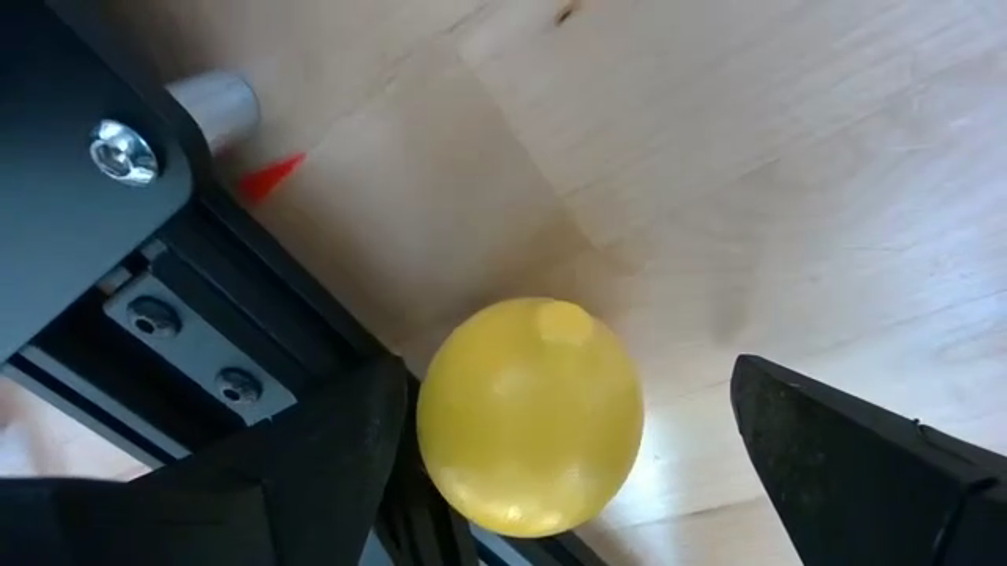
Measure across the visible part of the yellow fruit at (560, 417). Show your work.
True size: about 4.2 cm
Edges: (417, 417), (642, 417)
Size in the image = 642 - 417 = 225 px
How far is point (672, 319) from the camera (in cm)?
11.6
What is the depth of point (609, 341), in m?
0.09
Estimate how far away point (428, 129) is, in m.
0.09
